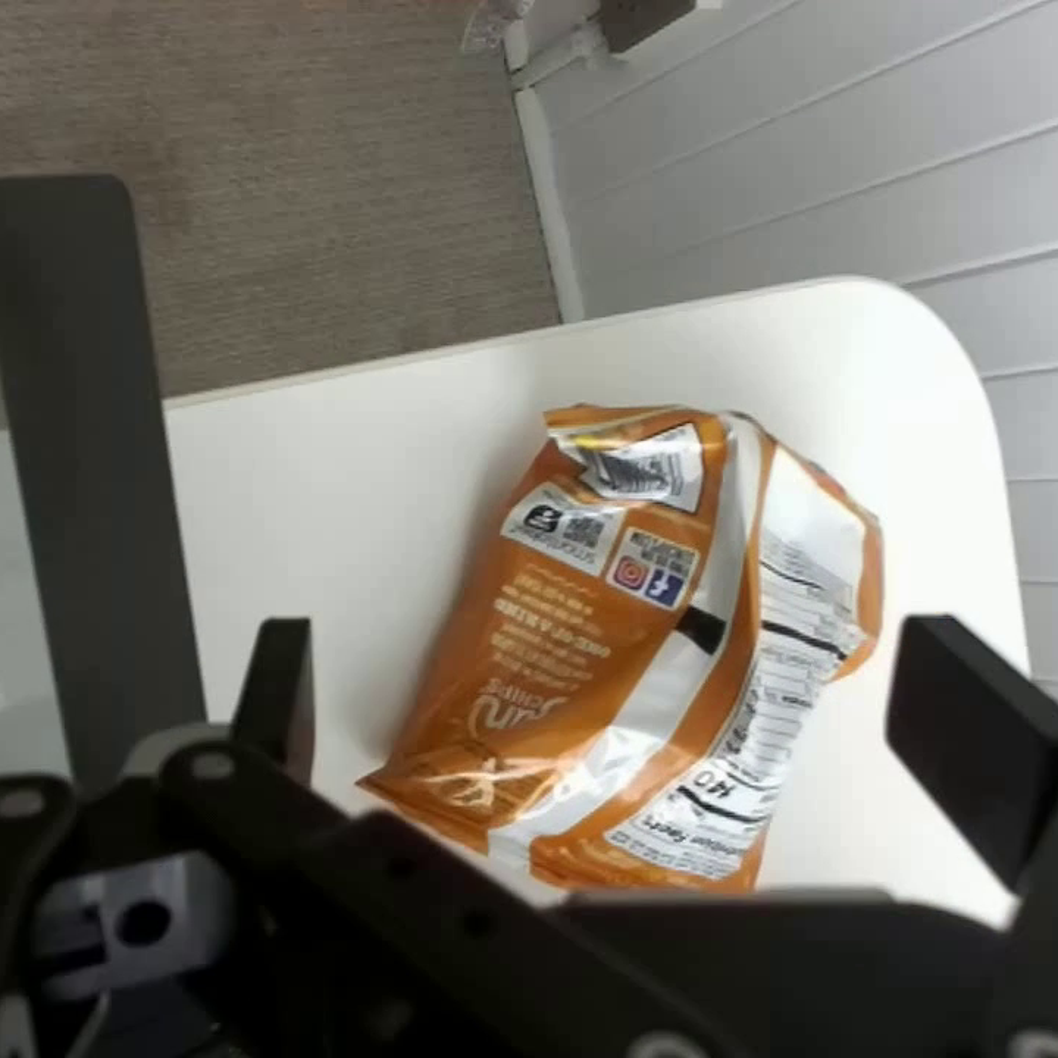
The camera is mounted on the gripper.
When the table at x=284, y=501 and the lowered microwave door at x=93, y=470 are compared by camera distance, the farther is the table.
The orange packet at x=592, y=648 is roughly 9.6cm across.
The estimated depth of the orange packet at x=592, y=648 from the camera is 28.2cm.
